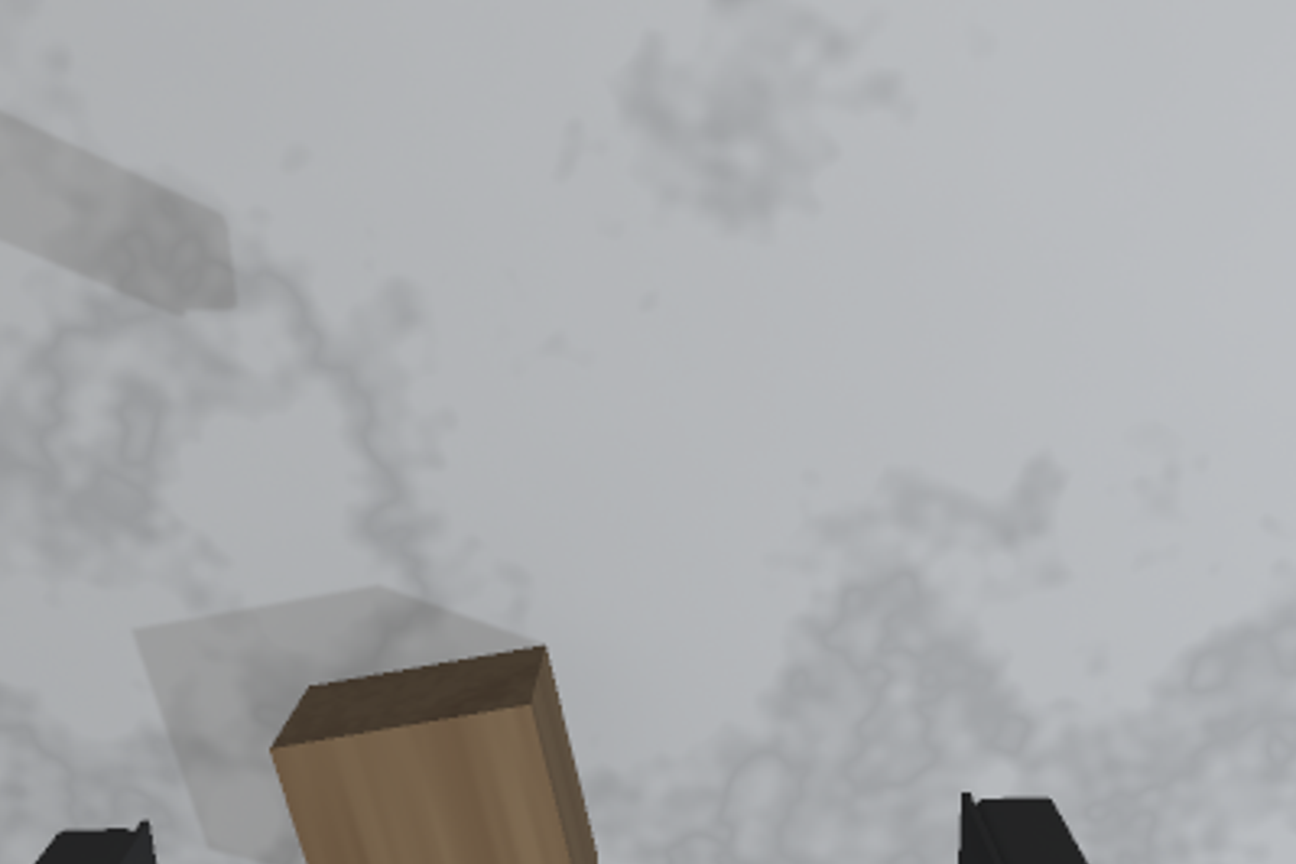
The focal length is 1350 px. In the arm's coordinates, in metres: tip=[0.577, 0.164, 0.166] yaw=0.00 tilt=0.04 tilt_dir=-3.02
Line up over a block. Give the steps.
Block: at (440, 810)
Spot straight below the gripper: (610, 567)
Offset right in the image ≈ -0.024 m
Offset up in the image ≈ -0.028 m
Image right, in the arm's axes = (cos(yaw), sin(yaw)) = (cos(0.00), sin(0.00)) = (1.000, 0.000)
Image up, in the arm's axes = (-sin(yaw), cos(yaw)) = (0.000, 1.000)
Move = offset right × image right + offset up × image up = -0.024 × (1.000, 0.000) + (-0.028) × (0.000, 1.000) = (-0.024, -0.028) m
Goal = tip + move = (0.577, 0.164) + (-0.024, -0.028) = (0.553, 0.136) m
Distance to move = √((-0.024)² + (-0.028)²) = 0.037 m
Lined up already (within 0.02 m)? 0.037 ≥ 0.02, so no
